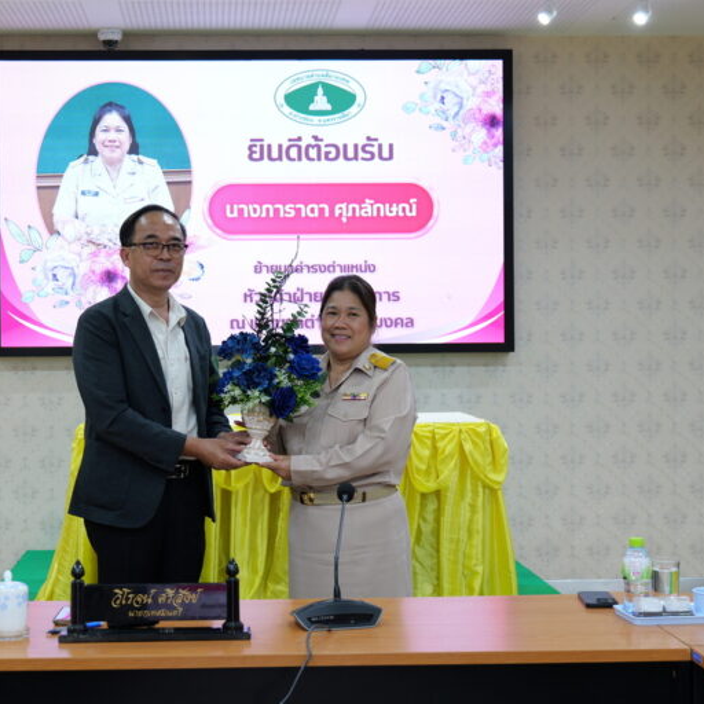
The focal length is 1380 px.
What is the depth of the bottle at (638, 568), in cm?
310.0
